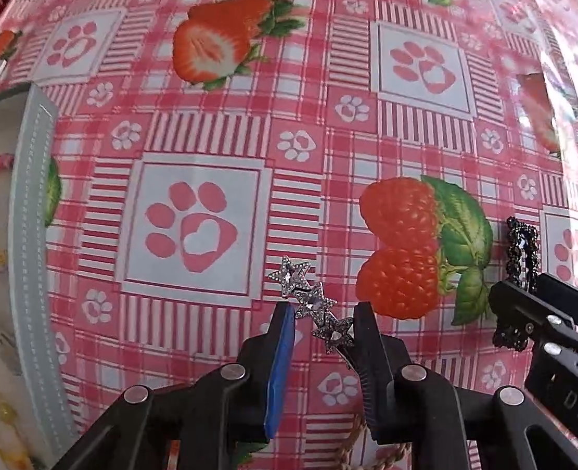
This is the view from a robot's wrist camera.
Is point (428, 27) in front of point (91, 129), as seen from the camera?
No.

depth from camera for point (113, 341)
Give it in millimeters.
141 mm.

If I drew a straight line from point (91, 129) to point (460, 247), how long would it be (millimeters)?
226 mm.

depth of point (395, 223)
Give it in millimeters.
161 mm.

